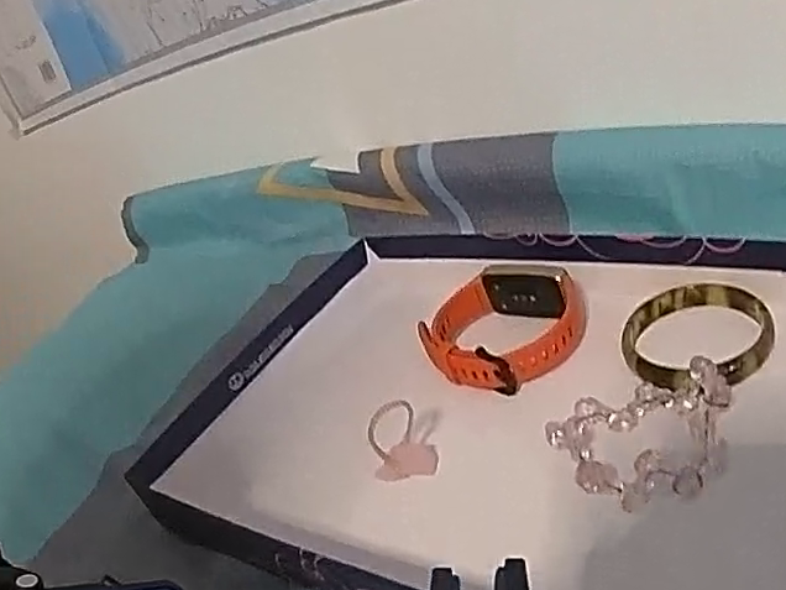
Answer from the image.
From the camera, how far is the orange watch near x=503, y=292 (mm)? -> 345
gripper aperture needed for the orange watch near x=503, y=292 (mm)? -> 68
